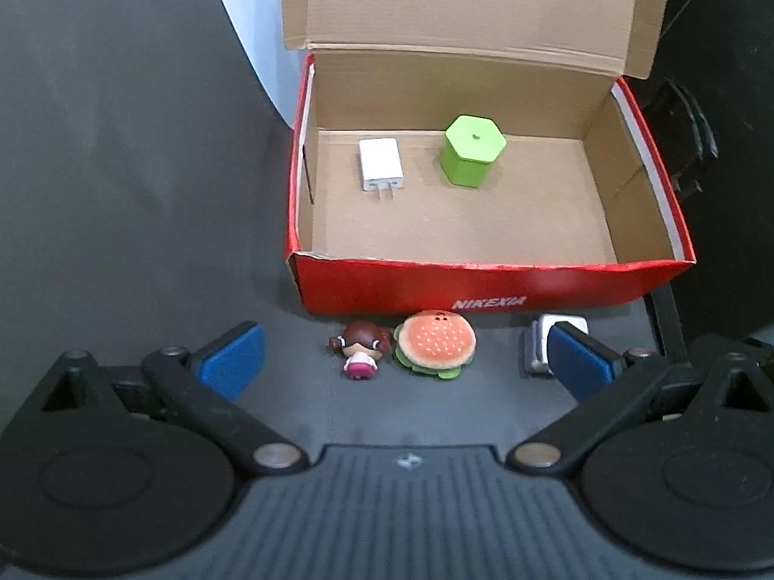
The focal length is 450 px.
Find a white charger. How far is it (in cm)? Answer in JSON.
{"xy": [384, 165], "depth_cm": 41.0}
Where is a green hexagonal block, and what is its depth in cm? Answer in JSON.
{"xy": [473, 140], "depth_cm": 40.0}
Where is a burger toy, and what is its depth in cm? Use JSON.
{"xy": [434, 343], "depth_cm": 33.6}
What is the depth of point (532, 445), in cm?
6.5
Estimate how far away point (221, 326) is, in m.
0.305
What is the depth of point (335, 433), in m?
0.301
